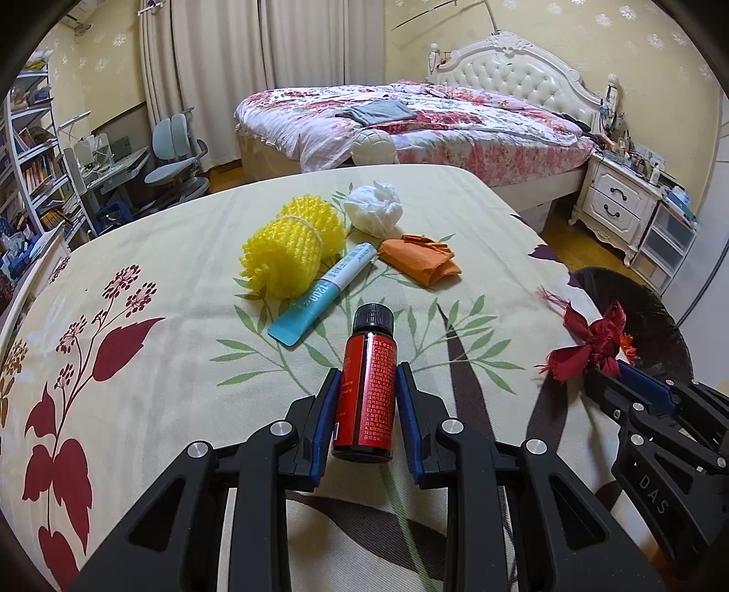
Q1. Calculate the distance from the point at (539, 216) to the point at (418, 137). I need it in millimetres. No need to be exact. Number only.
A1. 1046

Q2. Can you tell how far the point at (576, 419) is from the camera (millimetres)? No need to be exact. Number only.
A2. 119

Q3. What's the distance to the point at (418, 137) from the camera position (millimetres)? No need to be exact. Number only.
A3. 593

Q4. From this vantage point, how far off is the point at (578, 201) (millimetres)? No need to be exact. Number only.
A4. 1350

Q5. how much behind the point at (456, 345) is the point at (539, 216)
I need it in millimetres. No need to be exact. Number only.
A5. 1095

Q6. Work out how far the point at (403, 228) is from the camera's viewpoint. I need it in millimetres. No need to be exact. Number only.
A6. 243

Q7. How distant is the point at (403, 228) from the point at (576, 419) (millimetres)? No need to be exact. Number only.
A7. 204

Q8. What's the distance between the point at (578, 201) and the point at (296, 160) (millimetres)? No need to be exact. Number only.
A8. 1756

